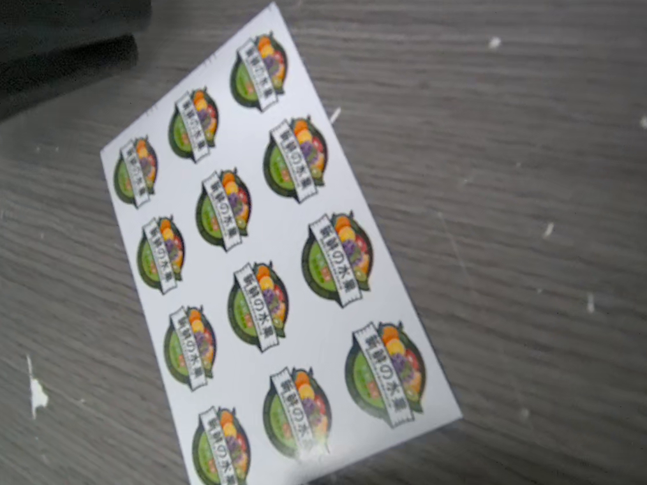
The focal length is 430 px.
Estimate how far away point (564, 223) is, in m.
0.087
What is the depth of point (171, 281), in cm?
12.7
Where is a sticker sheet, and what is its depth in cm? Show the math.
Position in the image: (262, 258)
Endpoints: (171, 90), (333, 471)
Size in pixels = √((333 - 171)² + (471 - 90)²) = 414 px
True size ≈ 11.5 cm
Depth = focal length × true size / size in pixels = 430 × 11.5 / 414 = 11.9 cm
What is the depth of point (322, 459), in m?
0.103
